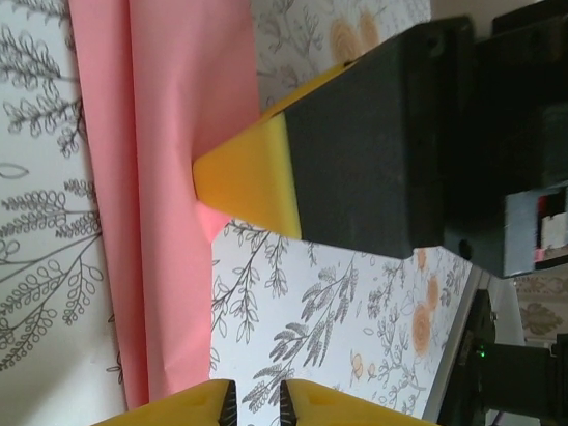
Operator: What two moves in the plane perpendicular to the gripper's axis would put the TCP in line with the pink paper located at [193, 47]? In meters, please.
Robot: To center the pink paper located at [193, 47] on the tool axis, the gripper moves 0.021 meters to the left and 0.074 meters up.
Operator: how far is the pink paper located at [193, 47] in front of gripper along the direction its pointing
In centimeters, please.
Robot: To be level with the pink paper located at [193, 47], the gripper must still advance 7.4 centimeters.
